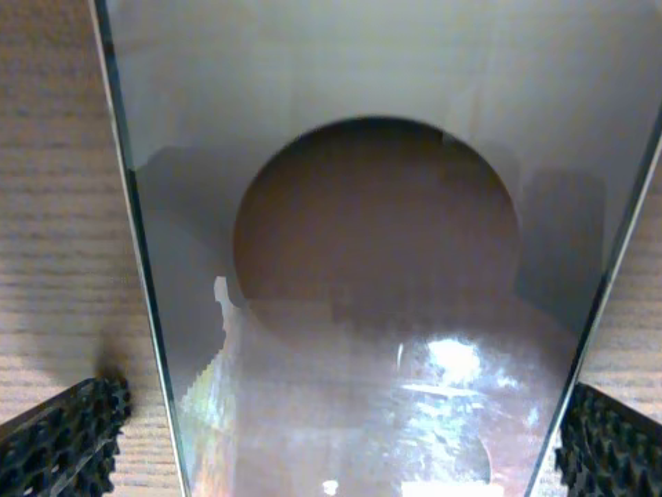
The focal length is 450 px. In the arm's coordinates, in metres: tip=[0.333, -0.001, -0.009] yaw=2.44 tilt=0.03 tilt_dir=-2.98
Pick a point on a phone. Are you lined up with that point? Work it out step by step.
Phone: at (390, 152)
Going straight down, the gripper lands at: (345, 407)
Error right in the image ~ 0.007 m
Error up in the image ~ 0.054 m
Image right, in the arm's axes = (cos(yaw), sin(yaw)) = (cos(2.44), sin(2.44)) = (-0.764, 0.645)
Image up, in the arm's axes = (-sin(yaw), cos(yaw)) = (-0.645, -0.764)
Move = error right * image right + error up * image up = 0.007 * (-0.764, 0.645) + 0.054 * (-0.645, -0.764) = (-0.040, -0.037) m
New position = tip + move = (0.333, -0.001) + (-0.040, -0.037) = (0.293, -0.038) m
Length of the move = sqrt((-0.040)**2 + (-0.037)**2) = 0.054 m
Lined up (within 0.02 m)? 0.054 >= 0.02, so no
